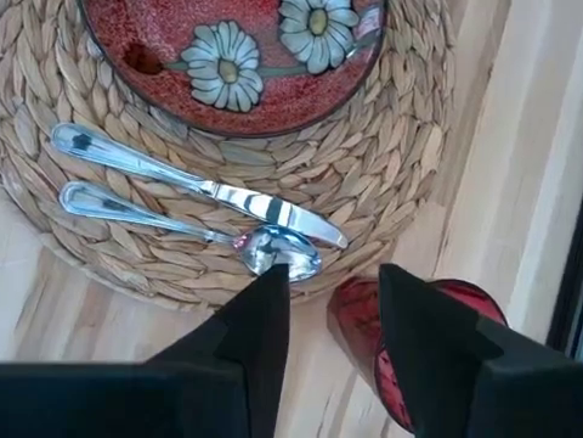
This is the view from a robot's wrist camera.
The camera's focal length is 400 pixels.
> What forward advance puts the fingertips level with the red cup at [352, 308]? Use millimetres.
129 millimetres
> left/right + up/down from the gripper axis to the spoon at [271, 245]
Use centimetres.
left: 3.0 centimetres / down: 5.5 centimetres
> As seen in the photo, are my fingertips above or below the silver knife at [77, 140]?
below
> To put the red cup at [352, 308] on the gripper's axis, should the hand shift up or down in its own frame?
down
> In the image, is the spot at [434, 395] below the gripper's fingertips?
yes
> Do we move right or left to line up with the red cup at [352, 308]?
right
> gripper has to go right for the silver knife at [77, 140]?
no
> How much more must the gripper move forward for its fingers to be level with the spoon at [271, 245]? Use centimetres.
14.9 centimetres
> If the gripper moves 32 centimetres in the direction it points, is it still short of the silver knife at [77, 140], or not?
no
